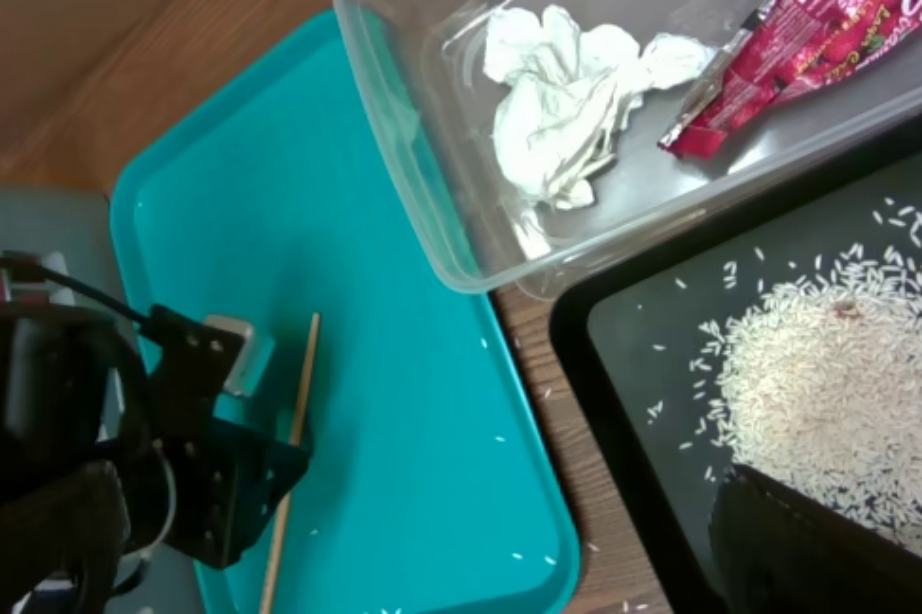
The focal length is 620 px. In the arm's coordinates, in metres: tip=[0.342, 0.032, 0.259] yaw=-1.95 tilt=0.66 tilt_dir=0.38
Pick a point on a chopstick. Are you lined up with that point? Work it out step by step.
Chopstick: at (313, 340)
Where the gripper would land if lowered straight down: (649, 351)
Gap right in the picture ≈ -0.225 m
Gap up in the picture ≈ -0.002 m
Picture right, in the arm's axes = (cos(yaw), sin(yaw)) = (cos(-1.95), sin(-1.95)) = (-0.370, -0.929)
Picture up, in the arm's axes = (-sin(yaw), cos(yaw)) = (0.929, -0.370)
Move = gap right * picture right + gap up * picture up = -0.225 * (-0.370, -0.929) + (-0.002) * (0.929, -0.370) = (0.081, 0.210) m
Goal = tip + move = (0.342, 0.032) + (0.081, 0.210) = (0.423, 0.242) m
Distance to move = sqrt(0.081^2 + 0.210^2) = 0.225 m
Lined up (within 0.02 m)? 0.225 >= 0.02, so no
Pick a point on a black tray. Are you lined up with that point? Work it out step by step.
Black tray: at (623, 311)
Where the gripper would land if lowered straight down: (649, 351)
Gap right in the picture ≈ -0.013 m
Gap up in the picture ≈ 0.022 m
Picture right, in the arm's axes = (cos(yaw), sin(yaw)) = (cos(-1.95), sin(-1.95)) = (-0.370, -0.929)
Picture up, in the arm's axes = (-sin(yaw), cos(yaw)) = (0.929, -0.370)
Move = gap right * picture right + gap up * picture up = -0.013 * (-0.370, -0.929) + 0.022 * (0.929, -0.370) = (0.025, 0.004) m
Goal = tip + move = (0.342, 0.032) + (0.025, 0.004) = (0.367, 0.036) m
Distance to move = sqrt(0.025^2 + 0.004^2) = 0.025 m
Lined up (within 0.02 m)? 0.025 >= 0.02, so no
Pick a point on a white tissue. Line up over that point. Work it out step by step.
White tissue: at (578, 74)
Where the gripper would land if lowered straight down: (649, 351)
Gap right in the picture ≈ -0.033 m
Gap up in the picture ≈ 0.150 m
Picture right, in the arm's axes = (cos(yaw), sin(yaw)) = (cos(-1.95), sin(-1.95)) = (-0.370, -0.929)
Picture up, in the arm's axes = (-sin(yaw), cos(yaw)) = (0.929, -0.370)
Move = gap right * picture right + gap up * picture up = -0.033 * (-0.370, -0.929) + 0.150 * (0.929, -0.370) = (0.152, -0.025) m
Goal = tip + move = (0.342, 0.032) + (0.152, -0.025) = (0.494, 0.007) m
Distance to move = sqrt(0.152^2 + (-0.025)^2) = 0.154 m
Lined up before moving (within 0.02 m)? 0.154 >= 0.02, so no
